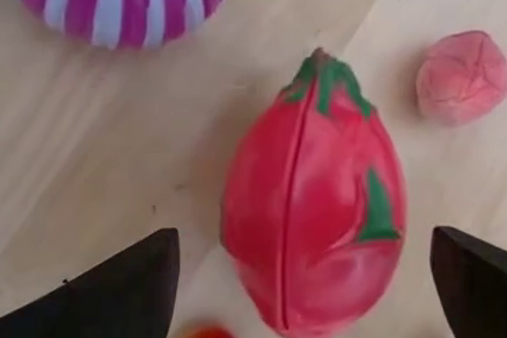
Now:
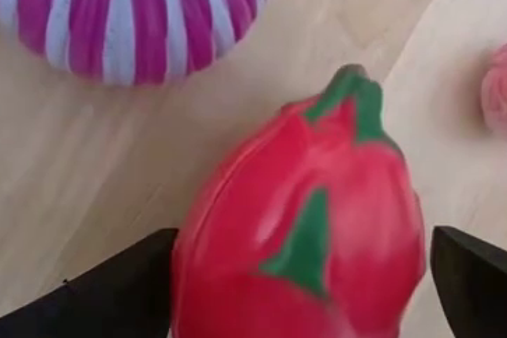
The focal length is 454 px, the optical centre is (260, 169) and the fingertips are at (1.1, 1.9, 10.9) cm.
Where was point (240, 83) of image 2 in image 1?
[208, 55]
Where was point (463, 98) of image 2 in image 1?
[400, 85]
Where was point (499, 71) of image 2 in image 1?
[431, 64]
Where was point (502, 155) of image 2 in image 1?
[431, 137]
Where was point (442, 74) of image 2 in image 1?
[384, 63]
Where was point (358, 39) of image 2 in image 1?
[311, 25]
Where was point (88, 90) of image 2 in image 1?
[74, 51]
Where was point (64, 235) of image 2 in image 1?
[47, 176]
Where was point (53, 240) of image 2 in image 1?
[37, 181]
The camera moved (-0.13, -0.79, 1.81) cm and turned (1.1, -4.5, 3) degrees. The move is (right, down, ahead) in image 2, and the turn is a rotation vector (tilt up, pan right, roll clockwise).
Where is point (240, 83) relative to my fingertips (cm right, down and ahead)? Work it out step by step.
Match in image 1: (208, 55)
Lens distortion: small
Without the rotation = (208, 55) rotated by (-1.1, 4.5, -3) degrees = (238, 67)
Parallax in y = 67 - 83 = -16 px
Pixels from centre = 67 - 169 = -102 px
Depth = (focal length * move down - pixels from centre * move ahead) / parallax = (454 * (-0.79) - (-102) * 1.81) / (-16) = (-358.66 - (-184.62)) / (-16) = -174.04 / (-16) = 10.9 cm
Right of the camera = (x - centre x) * depth / focal length = (240 - 260) * 10.9 / 454 = -0.5 cm
Down from the camera = (y - centre y) * depth / focal length = (83 - 169) * 10.9 / 454 = -2.1 cm
Offset = (right, down, depth) - fingertips = (-0.5, -2.1, 10.9) - (1.1, 1.9, 10.9) = (-1.6, -4.0, 0.0) cm
Between the fingers? no
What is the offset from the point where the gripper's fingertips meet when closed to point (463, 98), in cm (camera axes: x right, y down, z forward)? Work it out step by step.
Match in image 1: (400, 85)
Lens distortion: small
Without the rotation = (400, 85) rotated by (-1.1, 4.5, -3) degrees = (435, 83)
Parallax in x = 435 - 463 = -28 px
Pixels from centre = 435 - 260 = 175 px
Depth = (focal length * move right - pixels from centre * move ahead) / parallax = (454 * (-0.13) - 175 * 1.81) / (-28) = (-59.02 - 316.75) / (-28) = -375.77 / (-28) = 13.4 cm
Right of the camera = (x - centre x) * depth / focal length = (463 - 260) * 13.4 / 454 = 6.0 cm
Down from the camera = (y - centre y) * depth / focal length = (98 - 169) * 13.4 / 454 = -2.1 cm
Offset = (right, down, depth) - fingertips = (6.0, -2.1, 13.4) - (1.1, 1.9, 10.9) = (4.9, -4.0, 2.5) cm
Between the fingers? no
